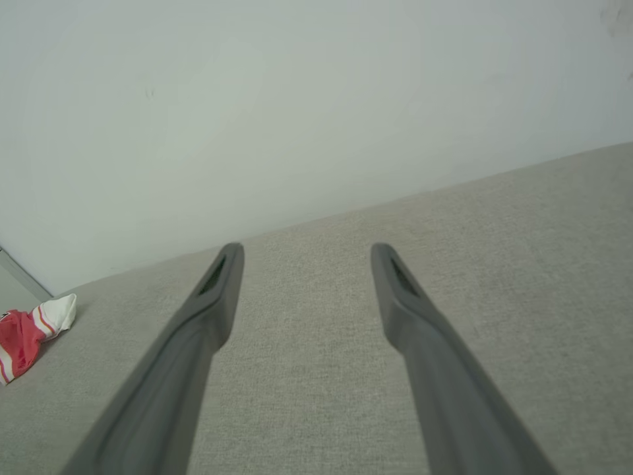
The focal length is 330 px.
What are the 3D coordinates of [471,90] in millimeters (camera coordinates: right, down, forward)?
(246, -234, 512)

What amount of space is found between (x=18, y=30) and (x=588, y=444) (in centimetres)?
89.7

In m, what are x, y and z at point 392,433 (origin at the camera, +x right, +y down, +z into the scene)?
(0.047, 0.120, 0.199)

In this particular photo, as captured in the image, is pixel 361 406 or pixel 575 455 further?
pixel 361 406

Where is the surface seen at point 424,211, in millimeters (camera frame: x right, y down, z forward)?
(128, -32, 389)

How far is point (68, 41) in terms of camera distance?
52.3 centimetres

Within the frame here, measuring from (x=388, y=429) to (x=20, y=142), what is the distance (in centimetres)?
87.2

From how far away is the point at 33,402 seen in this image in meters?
0.34

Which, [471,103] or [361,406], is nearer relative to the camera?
[361,406]

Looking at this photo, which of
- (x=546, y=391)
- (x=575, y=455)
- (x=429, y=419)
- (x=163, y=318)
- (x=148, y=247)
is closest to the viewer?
(x=429, y=419)

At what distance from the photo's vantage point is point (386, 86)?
52.1 cm

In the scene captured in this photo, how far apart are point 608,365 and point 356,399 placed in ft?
0.50

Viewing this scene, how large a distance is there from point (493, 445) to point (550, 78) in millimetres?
616

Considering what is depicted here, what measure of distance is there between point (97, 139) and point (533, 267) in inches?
29.36

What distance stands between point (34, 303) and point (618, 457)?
1192 millimetres

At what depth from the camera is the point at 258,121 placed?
57.1cm

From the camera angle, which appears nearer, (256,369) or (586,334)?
(586,334)

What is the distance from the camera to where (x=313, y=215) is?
667 millimetres

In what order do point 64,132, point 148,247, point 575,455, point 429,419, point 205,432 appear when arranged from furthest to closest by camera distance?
point 148,247
point 64,132
point 205,432
point 575,455
point 429,419

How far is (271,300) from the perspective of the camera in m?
0.34

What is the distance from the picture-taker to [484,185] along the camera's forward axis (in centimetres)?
40.2

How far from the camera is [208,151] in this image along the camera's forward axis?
24.05 inches

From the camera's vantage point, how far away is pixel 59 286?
885 millimetres
